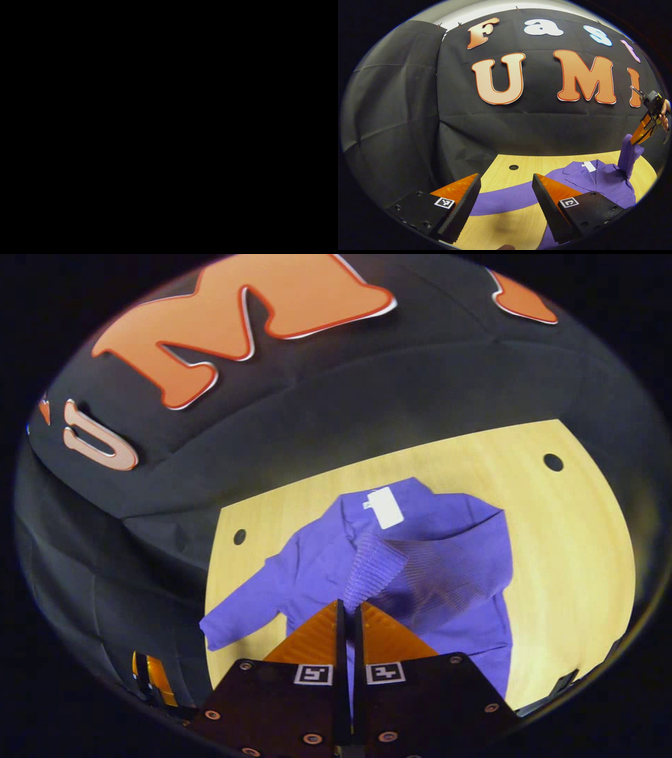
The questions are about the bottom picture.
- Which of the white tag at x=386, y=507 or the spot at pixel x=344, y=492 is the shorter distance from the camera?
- The white tag at x=386, y=507
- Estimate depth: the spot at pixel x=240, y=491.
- 61.3 centimeters
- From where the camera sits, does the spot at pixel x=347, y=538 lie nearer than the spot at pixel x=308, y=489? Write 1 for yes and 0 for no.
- 1
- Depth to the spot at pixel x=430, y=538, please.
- 38.4 centimeters
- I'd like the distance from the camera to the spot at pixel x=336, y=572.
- 41.4 centimeters
